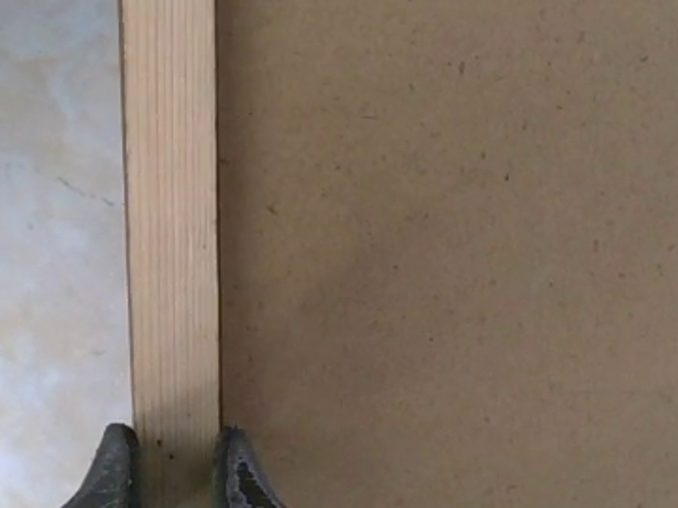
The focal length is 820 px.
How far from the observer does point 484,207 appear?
159 mm

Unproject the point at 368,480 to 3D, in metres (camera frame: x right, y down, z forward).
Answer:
(0.006, 0.046, 0.163)

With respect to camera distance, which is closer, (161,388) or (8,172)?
(161,388)

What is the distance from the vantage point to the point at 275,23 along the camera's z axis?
5.73 inches

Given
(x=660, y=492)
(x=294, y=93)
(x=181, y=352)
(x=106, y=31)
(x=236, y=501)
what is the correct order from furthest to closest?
(x=106, y=31)
(x=660, y=492)
(x=294, y=93)
(x=181, y=352)
(x=236, y=501)

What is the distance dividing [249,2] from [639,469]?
0.396 feet

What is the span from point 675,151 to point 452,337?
0.053m

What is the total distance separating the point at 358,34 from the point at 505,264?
0.167 ft

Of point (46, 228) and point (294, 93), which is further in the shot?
point (46, 228)

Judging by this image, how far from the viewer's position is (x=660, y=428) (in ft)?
0.571

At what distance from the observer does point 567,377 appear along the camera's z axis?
168 mm

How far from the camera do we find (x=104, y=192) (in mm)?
260

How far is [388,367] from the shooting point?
0.527ft

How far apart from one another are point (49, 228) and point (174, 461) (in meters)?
0.163

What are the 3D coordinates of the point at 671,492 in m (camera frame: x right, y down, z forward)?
(0.068, 0.050, 0.178)

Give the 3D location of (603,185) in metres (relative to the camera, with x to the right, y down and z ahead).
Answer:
(0.048, -0.012, 0.162)

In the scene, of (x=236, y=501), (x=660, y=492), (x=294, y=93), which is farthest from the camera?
(x=660, y=492)

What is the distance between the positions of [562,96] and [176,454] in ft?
0.308

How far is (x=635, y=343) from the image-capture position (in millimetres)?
169

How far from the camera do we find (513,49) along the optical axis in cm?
15.4

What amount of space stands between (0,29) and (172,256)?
16.9cm

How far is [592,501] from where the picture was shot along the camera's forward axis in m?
0.174

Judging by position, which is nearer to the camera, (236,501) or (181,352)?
(236,501)
